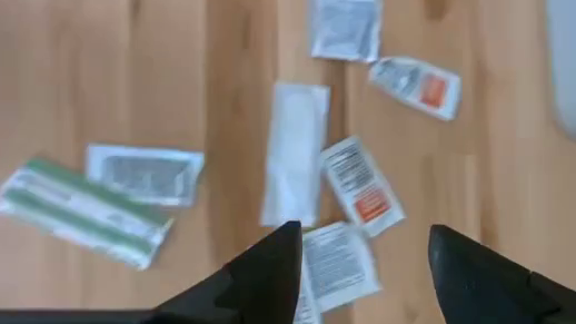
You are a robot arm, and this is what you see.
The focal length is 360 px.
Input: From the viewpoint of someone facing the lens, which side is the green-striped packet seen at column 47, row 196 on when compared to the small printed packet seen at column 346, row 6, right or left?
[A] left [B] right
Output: B
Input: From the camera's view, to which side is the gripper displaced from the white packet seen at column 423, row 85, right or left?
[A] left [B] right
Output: A
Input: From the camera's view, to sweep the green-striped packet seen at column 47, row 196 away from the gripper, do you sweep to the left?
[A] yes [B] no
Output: A
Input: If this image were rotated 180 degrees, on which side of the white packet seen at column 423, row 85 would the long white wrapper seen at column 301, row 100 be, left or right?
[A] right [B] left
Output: A
